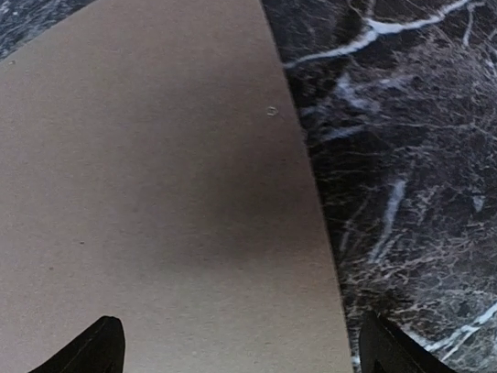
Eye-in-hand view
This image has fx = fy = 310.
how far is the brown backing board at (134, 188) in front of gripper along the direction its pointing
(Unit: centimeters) approx. 8.1 cm
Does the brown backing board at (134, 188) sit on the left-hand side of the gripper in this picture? yes
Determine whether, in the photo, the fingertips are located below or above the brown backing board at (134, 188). below
